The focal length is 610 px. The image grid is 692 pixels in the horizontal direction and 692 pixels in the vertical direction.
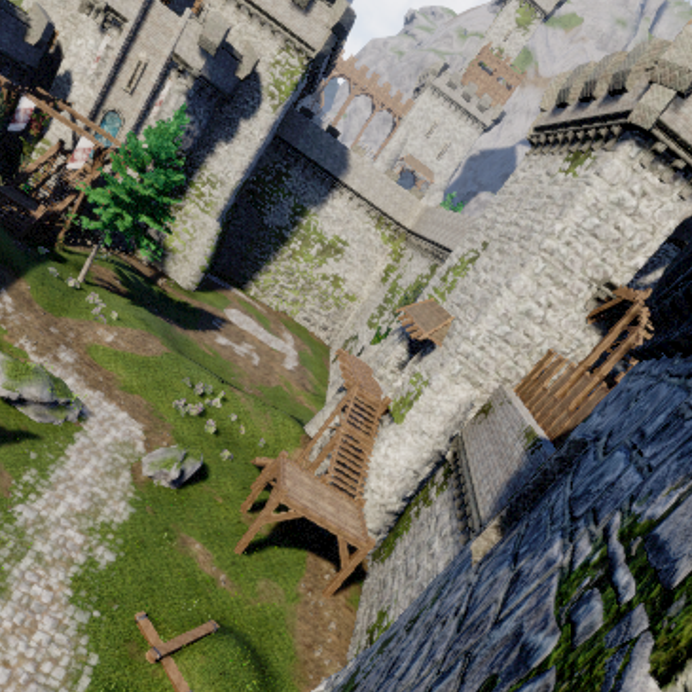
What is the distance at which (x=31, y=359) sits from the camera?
24871 mm

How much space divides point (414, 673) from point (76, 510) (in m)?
16.9

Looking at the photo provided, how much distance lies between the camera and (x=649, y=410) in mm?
5226

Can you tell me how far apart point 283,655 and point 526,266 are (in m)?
17.2

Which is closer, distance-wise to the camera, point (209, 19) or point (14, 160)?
point (209, 19)

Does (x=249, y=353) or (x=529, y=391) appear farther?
(x=249, y=353)

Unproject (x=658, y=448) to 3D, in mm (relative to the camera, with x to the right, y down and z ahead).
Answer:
(1787, 625, 3768)

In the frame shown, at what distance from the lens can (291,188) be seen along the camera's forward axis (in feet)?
188

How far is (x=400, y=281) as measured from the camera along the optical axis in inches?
2073

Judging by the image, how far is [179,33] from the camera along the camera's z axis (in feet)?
139

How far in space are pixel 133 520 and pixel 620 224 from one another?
2109cm

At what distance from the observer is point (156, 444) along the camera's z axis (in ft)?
83.5

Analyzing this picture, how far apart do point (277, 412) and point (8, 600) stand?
70.7ft

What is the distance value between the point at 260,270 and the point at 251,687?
45.6 meters

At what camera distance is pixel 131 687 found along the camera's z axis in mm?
14076

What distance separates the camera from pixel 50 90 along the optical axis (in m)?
44.2

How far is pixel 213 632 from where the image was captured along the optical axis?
17.2m

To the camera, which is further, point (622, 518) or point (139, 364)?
point (139, 364)

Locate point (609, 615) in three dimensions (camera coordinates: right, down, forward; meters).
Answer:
(0.92, 0.97, 2.21)

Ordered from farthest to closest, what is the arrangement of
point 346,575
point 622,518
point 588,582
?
point 346,575 → point 622,518 → point 588,582

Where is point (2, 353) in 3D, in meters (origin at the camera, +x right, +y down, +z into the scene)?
(-14.14, 0.32, 23.38)

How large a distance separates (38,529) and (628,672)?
731 inches

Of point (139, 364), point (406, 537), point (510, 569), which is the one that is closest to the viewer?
point (510, 569)
